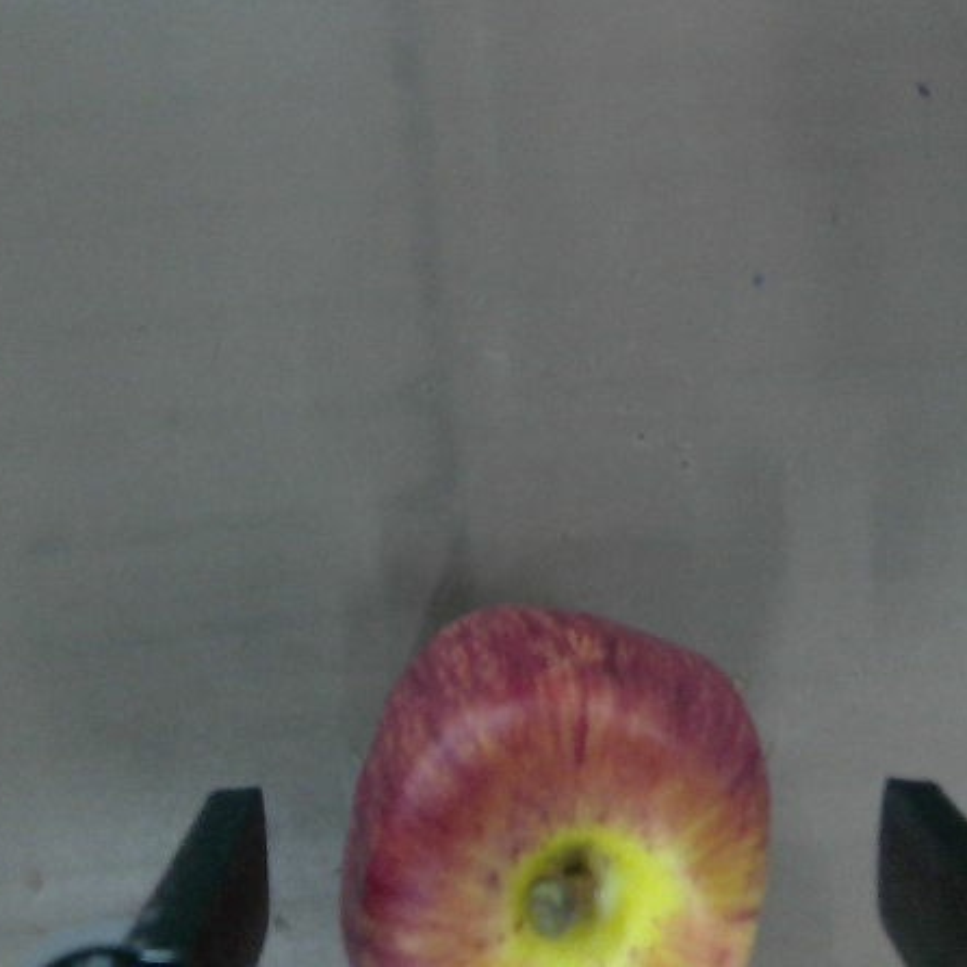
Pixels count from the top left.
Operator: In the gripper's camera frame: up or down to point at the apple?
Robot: up
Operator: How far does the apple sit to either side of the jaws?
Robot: 0.1 inches left
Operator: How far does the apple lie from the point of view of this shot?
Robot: 5.1 inches
